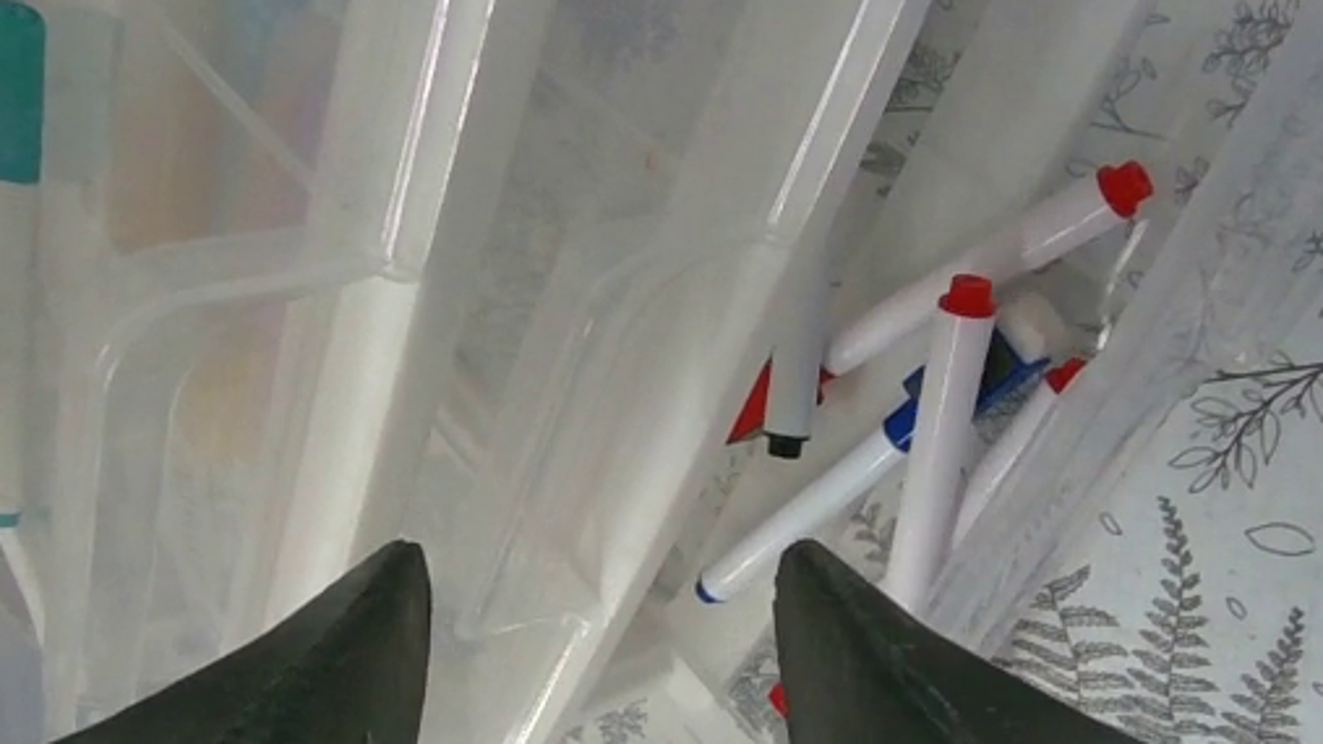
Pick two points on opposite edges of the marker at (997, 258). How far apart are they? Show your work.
Real size: about 6.9 cm
Edges: (829, 351), (1147, 176)
Size in pixels = sqrt((1147 - 829)^2 + (351 - 176)^2) = 363 px
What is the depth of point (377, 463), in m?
0.14
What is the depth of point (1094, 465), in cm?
21.5
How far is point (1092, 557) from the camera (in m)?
0.22
